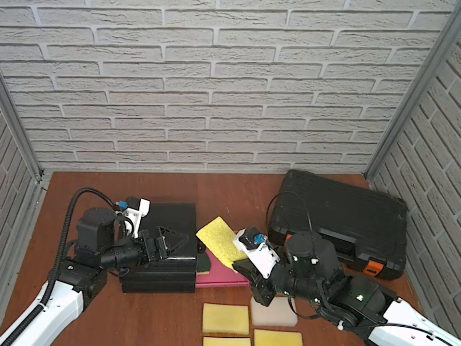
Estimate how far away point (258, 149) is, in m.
1.206
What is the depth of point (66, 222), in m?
0.594
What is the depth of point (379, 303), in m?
0.510
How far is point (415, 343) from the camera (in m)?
0.468
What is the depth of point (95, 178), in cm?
122.1
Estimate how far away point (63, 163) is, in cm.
125.9
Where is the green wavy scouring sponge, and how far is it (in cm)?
(203, 267), 96.1 cm
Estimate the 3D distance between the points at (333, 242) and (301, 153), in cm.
36.6
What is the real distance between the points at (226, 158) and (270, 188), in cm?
18.8
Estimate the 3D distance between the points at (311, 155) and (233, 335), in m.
0.698
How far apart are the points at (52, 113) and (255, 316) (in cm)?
84.6
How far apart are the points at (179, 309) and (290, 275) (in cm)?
40.4
